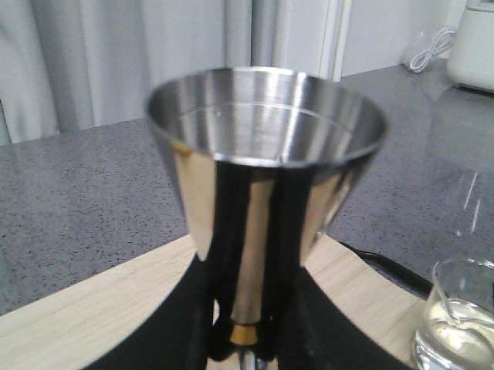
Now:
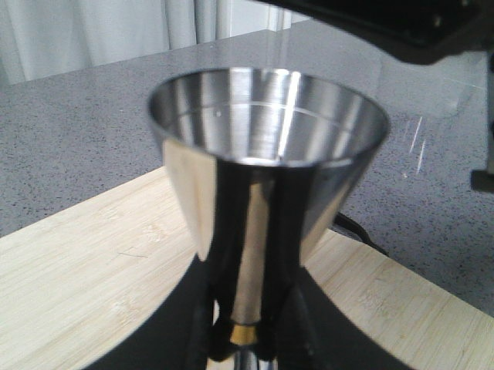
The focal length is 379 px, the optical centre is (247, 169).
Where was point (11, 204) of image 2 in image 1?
[85, 247]
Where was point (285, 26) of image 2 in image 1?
[334, 79]
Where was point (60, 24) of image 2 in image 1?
[130, 76]
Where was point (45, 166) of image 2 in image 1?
[116, 210]
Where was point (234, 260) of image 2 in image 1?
on the gripper
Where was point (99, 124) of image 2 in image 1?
[164, 170]
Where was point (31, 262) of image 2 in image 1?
[110, 309]
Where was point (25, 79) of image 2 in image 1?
[95, 125]
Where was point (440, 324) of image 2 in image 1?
out of view
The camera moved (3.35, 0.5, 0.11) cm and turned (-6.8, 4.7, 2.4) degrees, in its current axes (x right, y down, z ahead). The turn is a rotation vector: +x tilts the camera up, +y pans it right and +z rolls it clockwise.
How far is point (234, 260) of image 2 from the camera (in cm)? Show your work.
In image 1: it moves with the camera, so can't triangulate
Depth ≈ 7.7 cm
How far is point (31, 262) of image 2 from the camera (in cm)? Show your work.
In image 1: (110, 309)
Lens distortion: small
Without the rotation = (110, 309) rotated by (6.8, -4.7, -2.4) degrees = (85, 270)
Parallax in x = 85 - 31 = 54 px
Pixels from centre = 85 - 247 = -162 px
Depth = (focal length × move right - pixels from centre × move ahead) / parallax = (379 × 3.35 - (-162) × 0.11) / 54 = (1269.65 - (-17.82)) / 54 = 1287.47 / 54 = 23.8 cm
